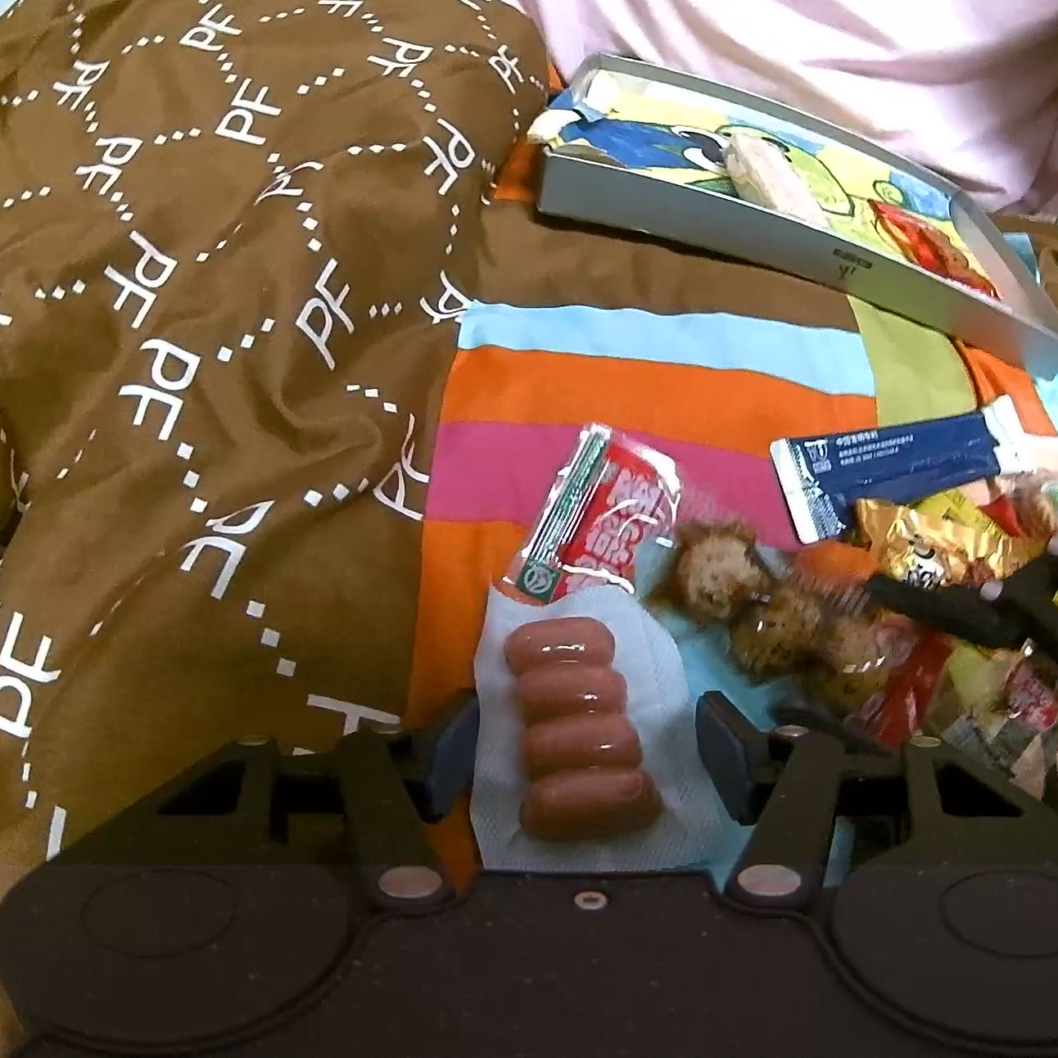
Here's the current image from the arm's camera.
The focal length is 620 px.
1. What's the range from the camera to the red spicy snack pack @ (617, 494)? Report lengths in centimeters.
Roughly 20.7cm from the viewpoint.
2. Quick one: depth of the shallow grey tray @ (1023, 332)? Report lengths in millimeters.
I'd say 286mm.
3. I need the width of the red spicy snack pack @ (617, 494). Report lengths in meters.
Close to 0.034m.
